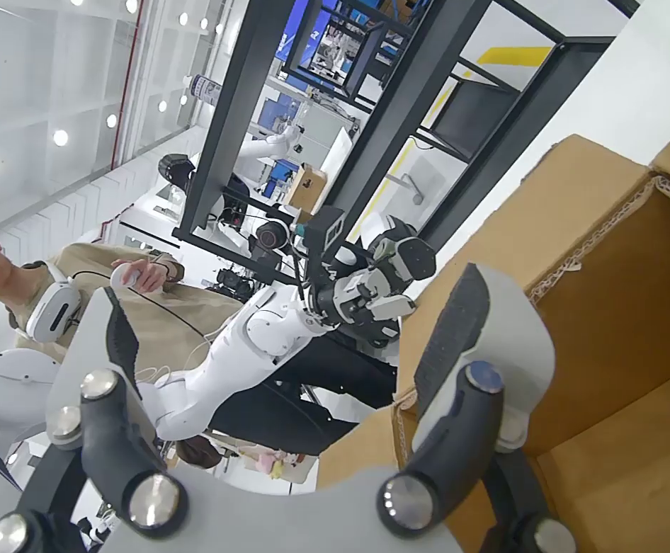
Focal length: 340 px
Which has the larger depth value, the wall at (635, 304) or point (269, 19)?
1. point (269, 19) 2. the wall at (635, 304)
1
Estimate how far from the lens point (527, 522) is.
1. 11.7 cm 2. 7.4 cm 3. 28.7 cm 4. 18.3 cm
2
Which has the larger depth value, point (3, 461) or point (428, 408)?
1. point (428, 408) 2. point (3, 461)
2
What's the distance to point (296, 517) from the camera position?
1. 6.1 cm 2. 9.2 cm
1
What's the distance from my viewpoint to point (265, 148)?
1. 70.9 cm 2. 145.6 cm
2
